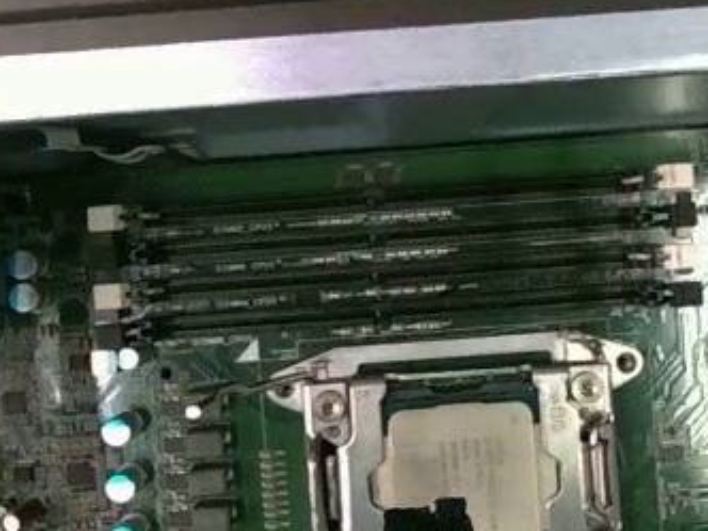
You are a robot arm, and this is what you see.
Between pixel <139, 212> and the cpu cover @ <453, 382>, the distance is 3.7 inches.
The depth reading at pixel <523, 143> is 8.9 inches.
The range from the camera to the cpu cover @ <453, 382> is 9.1 inches.
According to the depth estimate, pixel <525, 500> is 8.9 inches from the camera.
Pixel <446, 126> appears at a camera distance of 8.2 inches.
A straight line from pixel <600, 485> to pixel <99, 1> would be 7.5 inches long.
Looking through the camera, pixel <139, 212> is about 8.8 inches away.
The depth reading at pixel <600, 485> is 8.9 inches.
